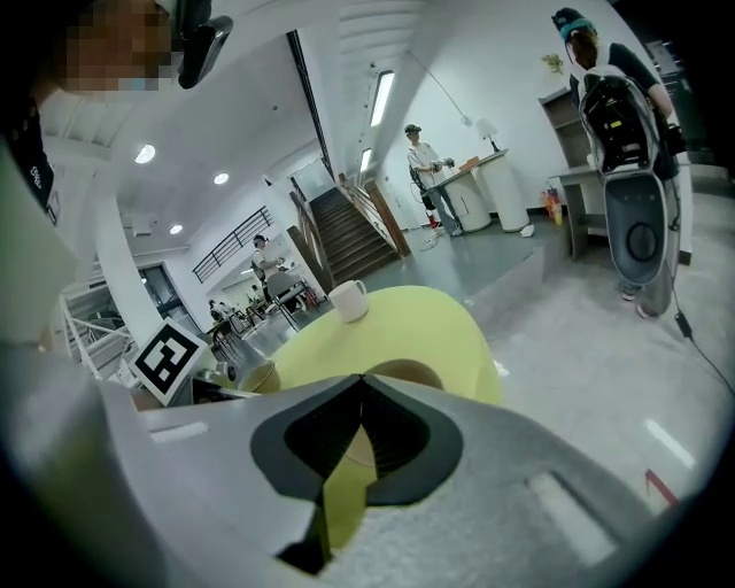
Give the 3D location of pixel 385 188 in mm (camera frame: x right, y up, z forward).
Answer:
(661, 3085, 4846)

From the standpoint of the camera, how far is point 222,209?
5348 mm

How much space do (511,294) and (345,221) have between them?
152.22 inches

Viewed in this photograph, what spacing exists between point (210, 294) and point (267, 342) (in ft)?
25.342

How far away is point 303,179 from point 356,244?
5310mm

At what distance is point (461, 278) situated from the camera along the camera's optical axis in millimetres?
1217

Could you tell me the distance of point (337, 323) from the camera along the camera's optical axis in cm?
50.7

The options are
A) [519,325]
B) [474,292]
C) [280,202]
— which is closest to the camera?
[519,325]

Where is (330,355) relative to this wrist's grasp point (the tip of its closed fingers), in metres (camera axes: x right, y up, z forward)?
(-0.067, -0.092, 0.260)

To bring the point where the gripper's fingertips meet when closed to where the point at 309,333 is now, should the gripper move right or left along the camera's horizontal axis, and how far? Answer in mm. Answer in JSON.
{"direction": "left", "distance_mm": 172}

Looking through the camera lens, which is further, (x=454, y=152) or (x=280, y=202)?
(x=280, y=202)

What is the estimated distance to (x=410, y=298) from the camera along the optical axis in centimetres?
41.4

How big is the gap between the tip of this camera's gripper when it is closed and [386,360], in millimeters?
179

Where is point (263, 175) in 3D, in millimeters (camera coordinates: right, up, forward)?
(-3970, 4559, 5591)

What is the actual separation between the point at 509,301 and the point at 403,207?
15.095 feet

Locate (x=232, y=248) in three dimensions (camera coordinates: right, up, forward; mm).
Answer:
(-5046, 1588, 5671)

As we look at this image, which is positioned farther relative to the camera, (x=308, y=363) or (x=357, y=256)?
(x=357, y=256)

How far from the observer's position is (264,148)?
14.535 feet

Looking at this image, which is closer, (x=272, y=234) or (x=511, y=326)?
(x=511, y=326)

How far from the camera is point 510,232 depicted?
135.9 centimetres

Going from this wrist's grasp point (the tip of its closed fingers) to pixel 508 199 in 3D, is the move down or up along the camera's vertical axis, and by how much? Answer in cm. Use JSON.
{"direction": "up", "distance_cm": 87.3}

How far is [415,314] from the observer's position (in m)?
0.346

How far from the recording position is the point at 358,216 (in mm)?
3890

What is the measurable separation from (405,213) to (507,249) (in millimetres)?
4056

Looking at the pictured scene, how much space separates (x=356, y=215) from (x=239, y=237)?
4.808m

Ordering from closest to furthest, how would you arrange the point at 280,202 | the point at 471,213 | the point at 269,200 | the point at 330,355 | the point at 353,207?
the point at 330,355, the point at 471,213, the point at 269,200, the point at 280,202, the point at 353,207

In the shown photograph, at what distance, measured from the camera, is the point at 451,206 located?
6.753ft
